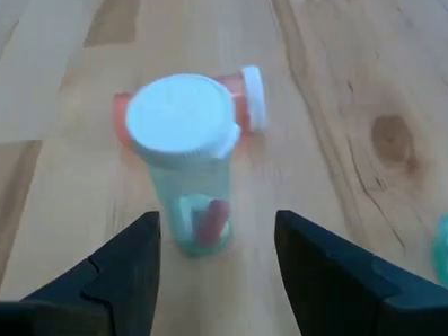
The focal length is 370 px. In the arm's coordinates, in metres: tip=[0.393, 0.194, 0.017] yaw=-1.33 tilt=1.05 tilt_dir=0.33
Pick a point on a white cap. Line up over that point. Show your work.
White cap: at (181, 115)
Spot straight below the gripper: (223, 225)
Gap right in the image: about -0.007 m
Gap up in the image: about 0.009 m
Image right, in the arm's axes = (cos(yaw), sin(yaw)) = (cos(-1.33), sin(-1.33)) = (0.238, -0.971)
Image up, in the arm's axes = (-sin(yaw), cos(yaw)) = (0.971, 0.238)
Move = gap right * image right + gap up * image up = -0.007 * (0.238, -0.971) + 0.009 * (0.971, 0.238) = (0.007, 0.009) m
Goal = tip + move = (0.393, 0.194) + (0.007, 0.009) = (0.400, 0.203) m
Length of the move = sqrt(0.007^2 + 0.009^2) = 0.011 m
Lined up to begin with (within 0.02 m)? 0.011 < 0.02, so yes
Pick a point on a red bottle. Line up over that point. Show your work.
Red bottle: at (242, 100)
Spot straight below the gripper: (223, 225)
Gap right in the image: about 0.010 m
Gap up in the image: about 0.057 m
Image right, in the arm's axes = (cos(yaw), sin(yaw)) = (cos(-1.33), sin(-1.33)) = (0.238, -0.971)
Image up, in the arm's axes = (-sin(yaw), cos(yaw)) = (0.971, 0.238)
Move = gap right * image right + gap up * image up = 0.010 * (0.238, -0.971) + 0.057 * (0.971, 0.238) = (0.058, 0.004) m
Goal = tip + move = (0.393, 0.194) + (0.058, 0.004) = (0.451, 0.198) m
Length of the move = sqrt(0.058^2 + 0.004^2) = 0.058 m
Lined up to begin with (within 0.02 m)? 0.058 >= 0.02, so no
